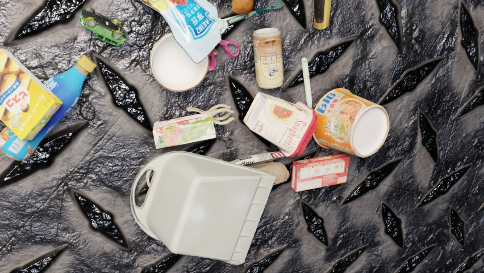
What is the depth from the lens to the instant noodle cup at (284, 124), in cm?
89.0
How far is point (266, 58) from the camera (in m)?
0.824
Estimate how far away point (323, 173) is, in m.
1.016
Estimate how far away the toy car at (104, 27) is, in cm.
72.9
